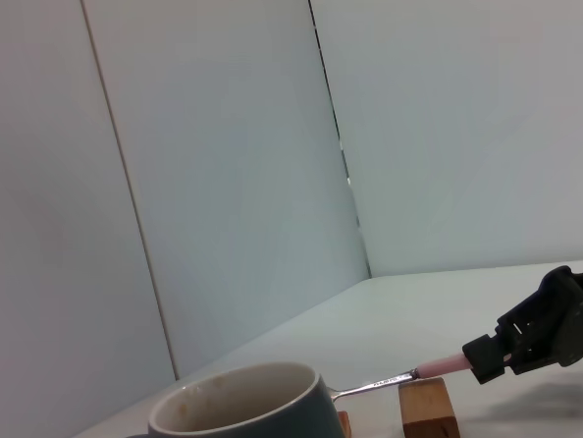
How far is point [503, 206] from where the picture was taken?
Roughly 73.9 cm from the viewpoint.
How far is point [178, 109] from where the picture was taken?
Roughly 64.4 cm from the viewpoint.
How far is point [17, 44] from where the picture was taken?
Roughly 51.5 cm from the viewpoint.
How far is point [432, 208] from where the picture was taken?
Roughly 80.1 cm from the viewpoint.
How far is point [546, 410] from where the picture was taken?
Roughly 36.8 cm from the viewpoint.
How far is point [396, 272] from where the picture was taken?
Roughly 86.1 cm from the viewpoint.
